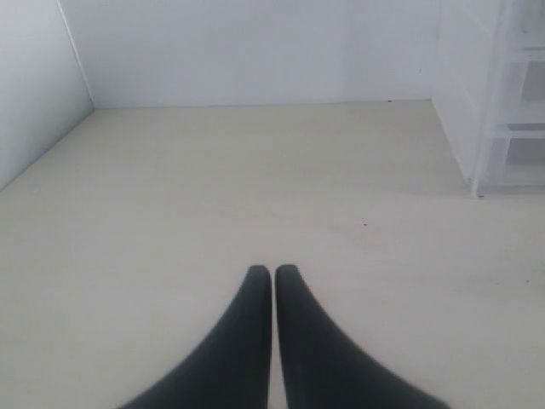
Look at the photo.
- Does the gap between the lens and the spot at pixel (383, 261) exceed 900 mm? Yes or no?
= No.
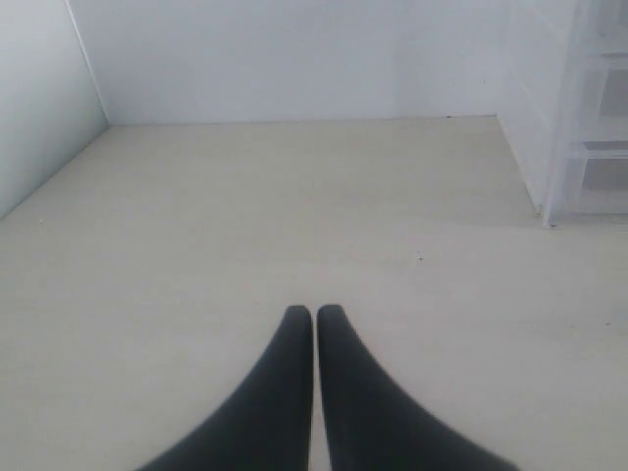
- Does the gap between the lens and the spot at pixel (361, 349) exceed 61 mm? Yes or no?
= Yes.
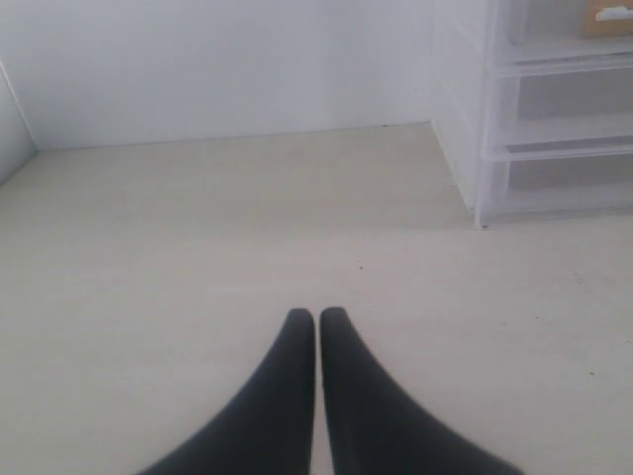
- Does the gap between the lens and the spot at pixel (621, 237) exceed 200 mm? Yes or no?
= Yes.
